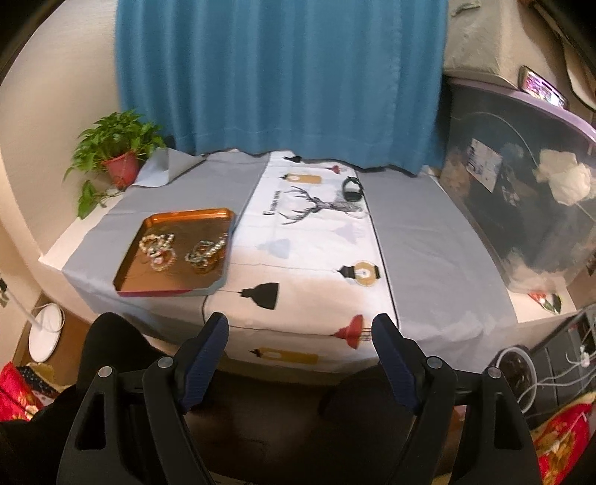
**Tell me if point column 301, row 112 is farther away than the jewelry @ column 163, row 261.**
yes

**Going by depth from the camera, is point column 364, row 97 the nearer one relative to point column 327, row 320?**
no

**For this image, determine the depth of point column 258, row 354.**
416 mm

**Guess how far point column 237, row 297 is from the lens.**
370 mm

